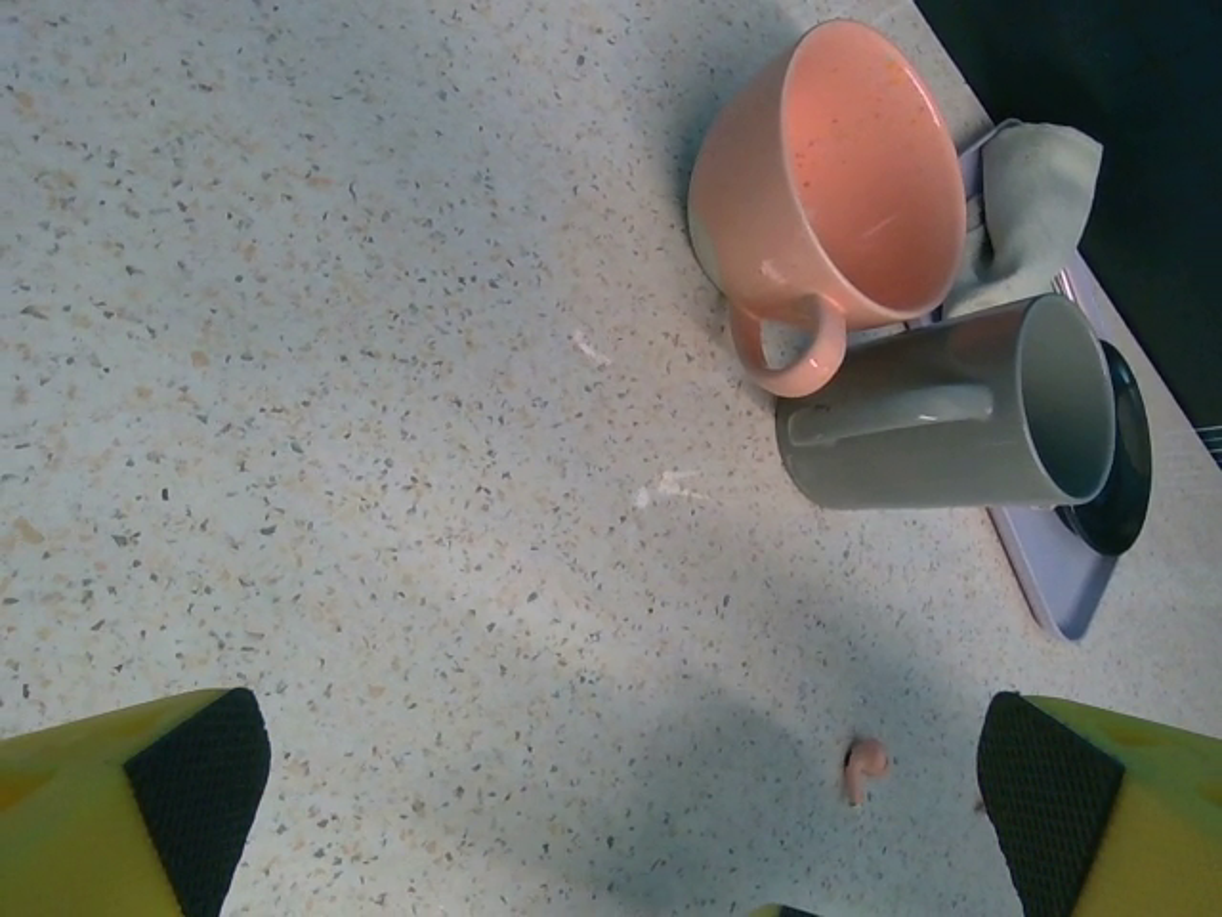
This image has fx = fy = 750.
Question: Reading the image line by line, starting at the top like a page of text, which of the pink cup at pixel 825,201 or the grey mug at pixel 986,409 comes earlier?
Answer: The pink cup.

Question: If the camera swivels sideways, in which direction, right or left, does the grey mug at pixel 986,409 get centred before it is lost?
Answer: Right.

